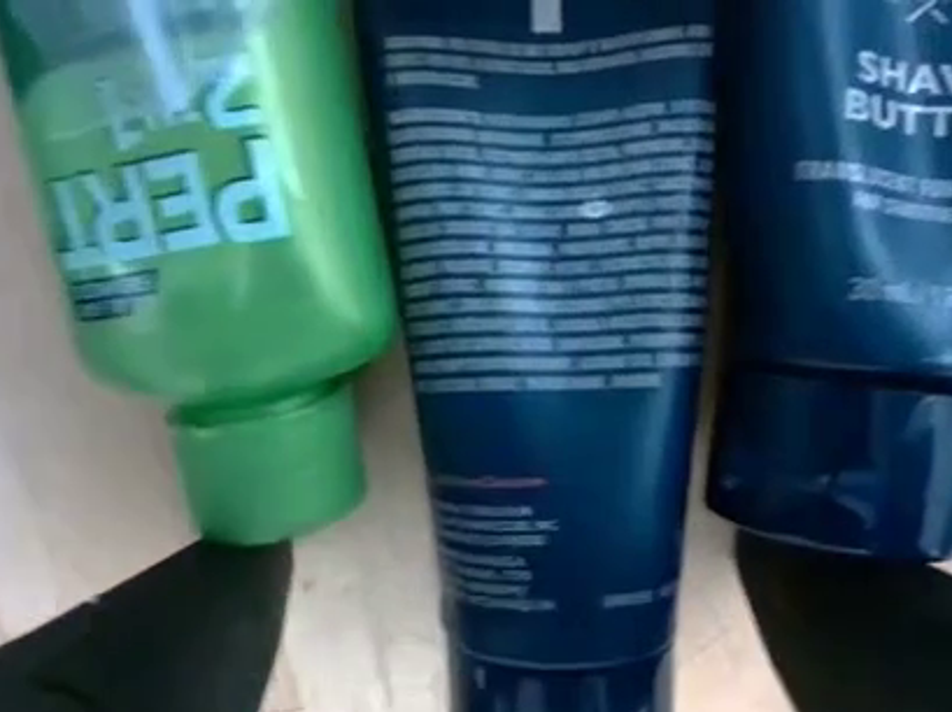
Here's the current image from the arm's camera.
To center the green bottle at (189,233) on the tool axis, the gripper moves 1.5 inches to the left and 1.8 inches up.
The dark blue tube at (541,350) lies roughly 1.6 inches from the fingertips.
The green bottle at (189,233) is at a depth of 3.0 inches.
